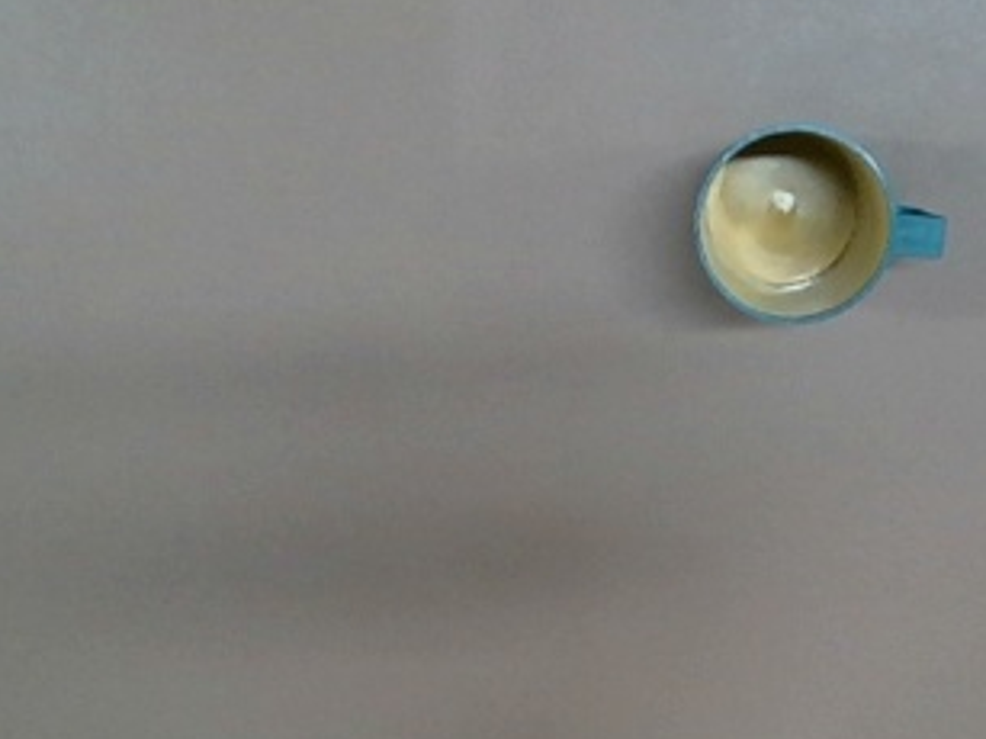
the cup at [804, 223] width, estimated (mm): 95
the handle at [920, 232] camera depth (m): 0.54
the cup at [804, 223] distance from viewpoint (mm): 601
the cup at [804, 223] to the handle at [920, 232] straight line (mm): 80
